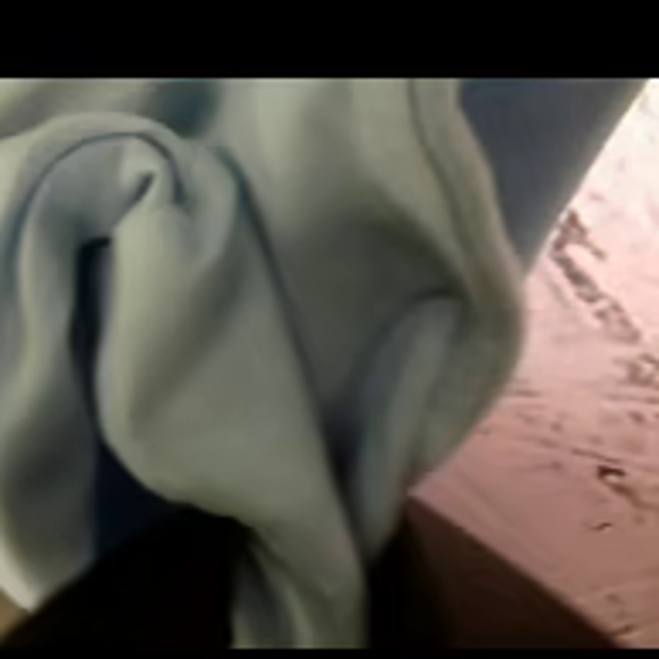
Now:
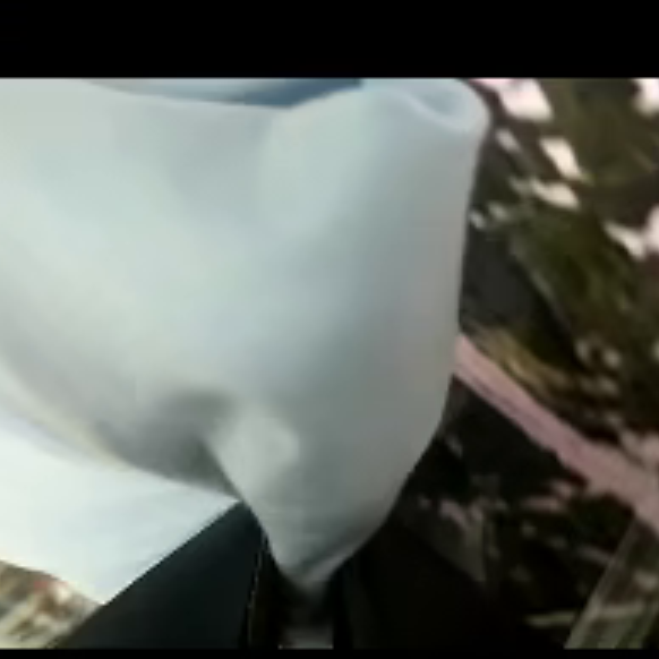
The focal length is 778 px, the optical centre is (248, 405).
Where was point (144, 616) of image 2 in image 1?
on the gripper
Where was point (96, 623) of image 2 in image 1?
on the gripper
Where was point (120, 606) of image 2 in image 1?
on the gripper
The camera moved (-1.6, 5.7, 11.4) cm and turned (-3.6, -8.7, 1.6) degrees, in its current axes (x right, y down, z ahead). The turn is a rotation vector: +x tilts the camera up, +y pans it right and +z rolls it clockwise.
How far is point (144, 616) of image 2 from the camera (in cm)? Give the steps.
Same point in image 1: it moves with the camera, so can't triangulate
Depth ≈ 11.0 cm
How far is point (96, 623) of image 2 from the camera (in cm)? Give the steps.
Same point in image 1: it moves with the camera, so can't triangulate
Depth ≈ 10.9 cm
